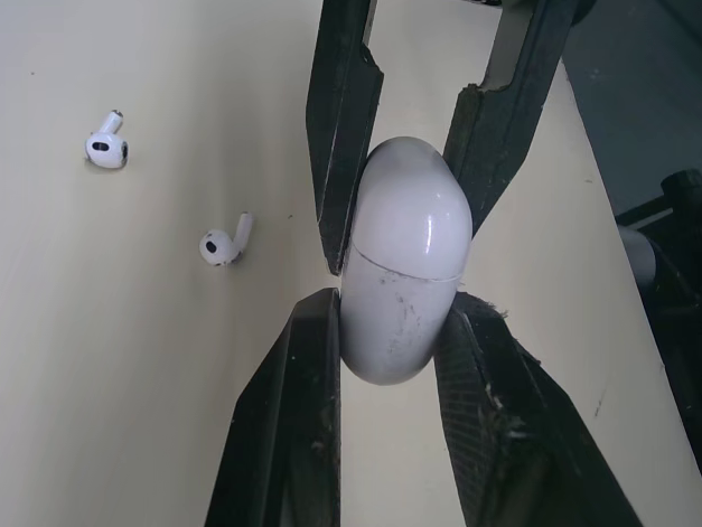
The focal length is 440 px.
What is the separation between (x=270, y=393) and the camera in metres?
0.07

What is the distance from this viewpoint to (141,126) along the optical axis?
0.22m

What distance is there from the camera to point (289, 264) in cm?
20.3

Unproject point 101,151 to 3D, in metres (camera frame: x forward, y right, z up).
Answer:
(0.190, -0.109, 0.049)

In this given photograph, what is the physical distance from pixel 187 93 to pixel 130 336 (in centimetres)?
13.0

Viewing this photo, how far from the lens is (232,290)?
0.19 meters

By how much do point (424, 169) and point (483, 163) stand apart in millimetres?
22

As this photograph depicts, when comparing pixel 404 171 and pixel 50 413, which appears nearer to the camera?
pixel 404 171

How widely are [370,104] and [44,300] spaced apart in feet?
0.54

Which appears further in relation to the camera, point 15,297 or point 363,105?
point 15,297

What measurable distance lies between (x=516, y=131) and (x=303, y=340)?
0.201 ft

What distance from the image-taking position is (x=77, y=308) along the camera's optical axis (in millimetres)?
180

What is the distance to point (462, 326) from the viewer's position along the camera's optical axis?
7.2 cm

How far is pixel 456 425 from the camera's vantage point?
7.3 centimetres

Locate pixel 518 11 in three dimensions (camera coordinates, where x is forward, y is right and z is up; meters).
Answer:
(0.092, 0.035, 0.053)

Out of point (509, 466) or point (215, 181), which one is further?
point (215, 181)

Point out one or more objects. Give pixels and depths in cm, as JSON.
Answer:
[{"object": "glossy white pill-shaped earbud case", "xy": [404, 257], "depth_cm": 7.2}]

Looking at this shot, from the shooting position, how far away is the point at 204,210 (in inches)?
8.13
